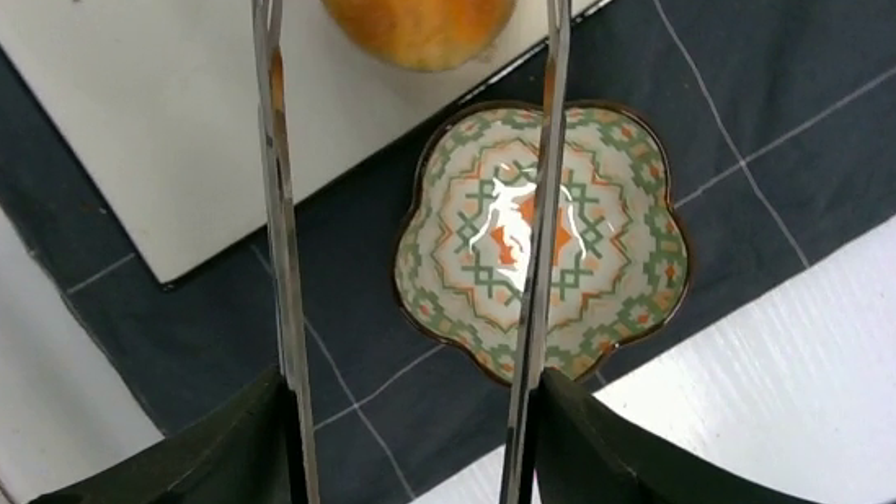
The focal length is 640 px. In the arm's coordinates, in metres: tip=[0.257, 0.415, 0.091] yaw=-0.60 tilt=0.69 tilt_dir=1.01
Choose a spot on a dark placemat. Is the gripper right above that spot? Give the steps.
Dark placemat: pixel (774, 51)
Spot straight below the gripper: (420, 316)
Offset right in the image ~ 0.129 m
Offset up in the image ~ 0.093 m
Image right, in the arm's axes = (cos(yaw), sin(yaw)) = (cos(-0.60), sin(-0.60)) = (0.825, -0.565)
Image up, in the arm's axes = (-sin(yaw), cos(yaw)) = (0.565, 0.825)
Move = offset right * image right + offset up * image up = 0.129 * (0.825, -0.565) + 0.093 * (0.565, 0.825) = (0.159, 0.004) m
New position = tip + move = (0.257, 0.415) + (0.159, 0.004) = (0.416, 0.419) m
Distance to move = sqrt(0.159**2 + 0.004**2) = 0.159 m
Lined up (within 0.02 m)? 0.159 >= 0.02, so no
